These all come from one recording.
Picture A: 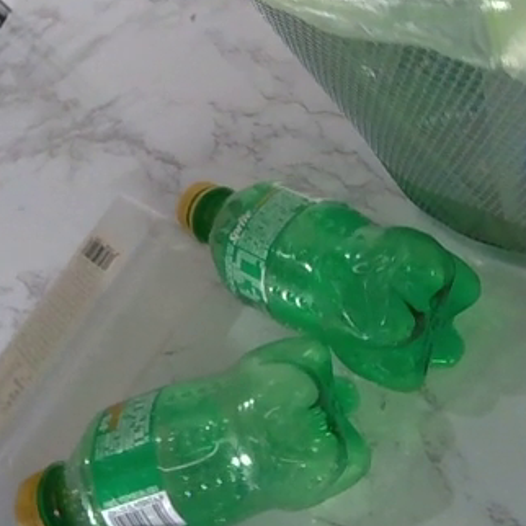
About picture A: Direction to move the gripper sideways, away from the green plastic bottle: right.
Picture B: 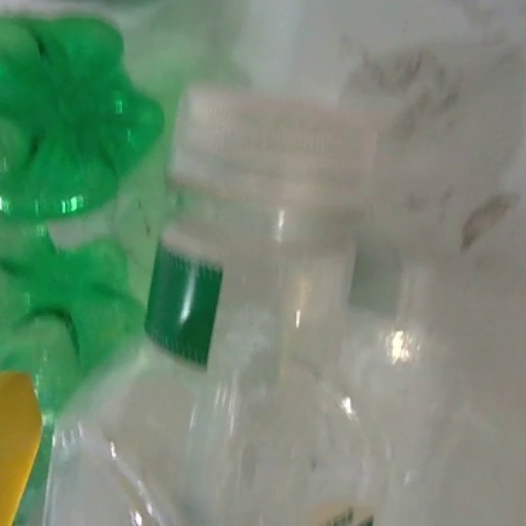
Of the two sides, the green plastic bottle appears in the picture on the left.
